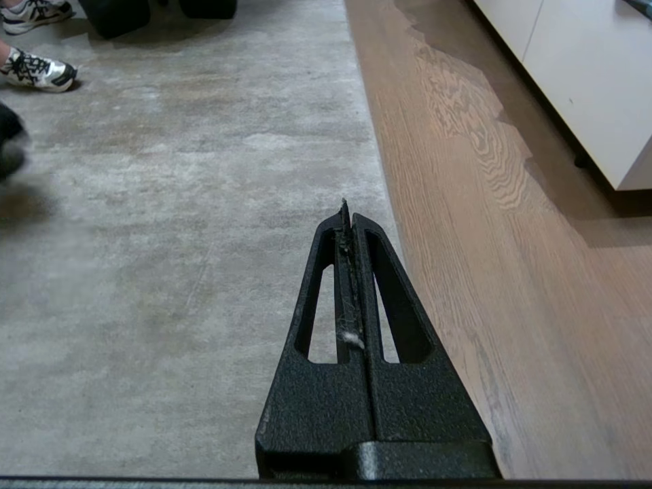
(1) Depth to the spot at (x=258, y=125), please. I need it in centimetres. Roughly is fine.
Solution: It's roughly 134 cm from the lens.
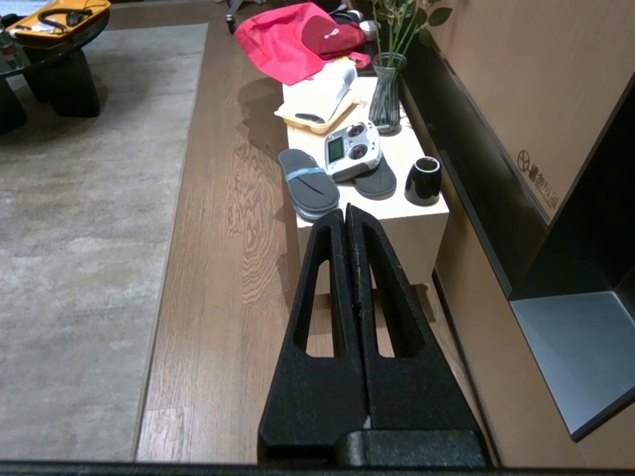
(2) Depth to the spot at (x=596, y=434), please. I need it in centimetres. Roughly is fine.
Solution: It's roughly 71 cm from the lens.
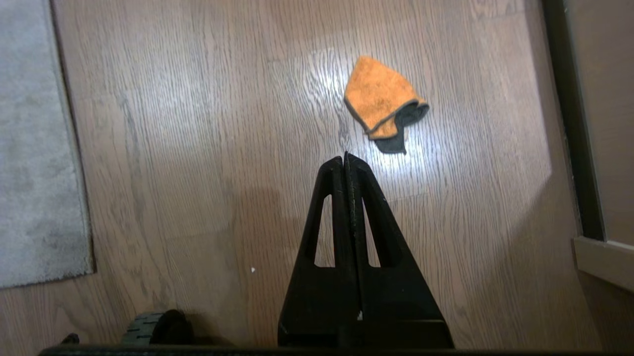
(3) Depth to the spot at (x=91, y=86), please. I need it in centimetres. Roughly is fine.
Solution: It's roughly 62 cm from the lens.
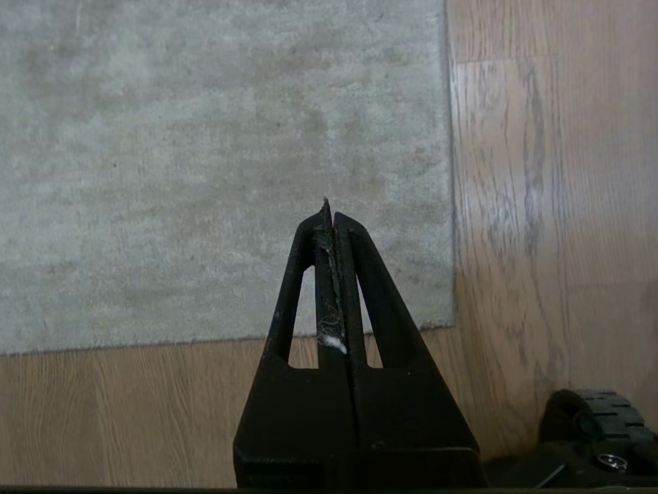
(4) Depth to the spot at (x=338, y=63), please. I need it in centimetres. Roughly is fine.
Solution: It's roughly 59 cm from the lens.
